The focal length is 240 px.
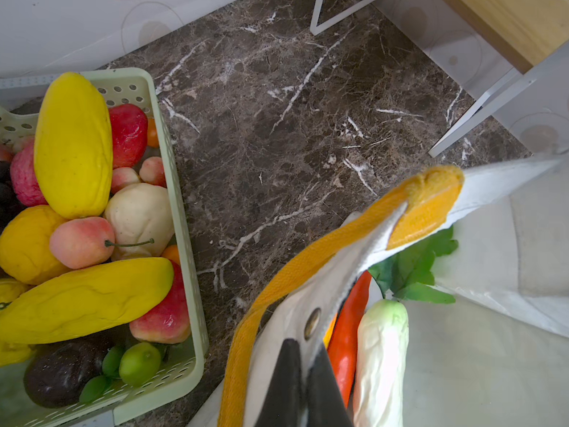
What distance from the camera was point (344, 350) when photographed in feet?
0.723

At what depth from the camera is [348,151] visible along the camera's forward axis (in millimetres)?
367

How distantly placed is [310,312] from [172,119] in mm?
349

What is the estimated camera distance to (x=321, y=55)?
1.363ft

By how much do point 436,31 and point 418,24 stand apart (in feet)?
0.124

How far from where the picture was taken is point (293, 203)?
1.093 feet

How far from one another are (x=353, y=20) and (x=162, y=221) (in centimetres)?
47.3

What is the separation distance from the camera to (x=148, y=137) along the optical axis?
0.989 feet

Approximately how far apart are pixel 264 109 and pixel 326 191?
0.496ft

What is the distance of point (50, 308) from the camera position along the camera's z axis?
0.633 ft

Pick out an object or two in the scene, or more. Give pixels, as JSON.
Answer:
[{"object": "grocery bag", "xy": [484, 353]}]

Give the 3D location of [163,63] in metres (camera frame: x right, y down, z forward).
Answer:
(-0.179, -0.208, 0.376)

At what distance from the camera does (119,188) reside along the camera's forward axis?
0.277 m

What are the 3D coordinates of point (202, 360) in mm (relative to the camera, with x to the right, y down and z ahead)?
(-65, 110, 200)

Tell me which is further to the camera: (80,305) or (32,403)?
(32,403)

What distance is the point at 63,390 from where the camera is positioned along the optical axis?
0.210 meters

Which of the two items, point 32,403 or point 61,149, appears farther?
point 32,403

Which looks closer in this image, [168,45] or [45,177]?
[45,177]
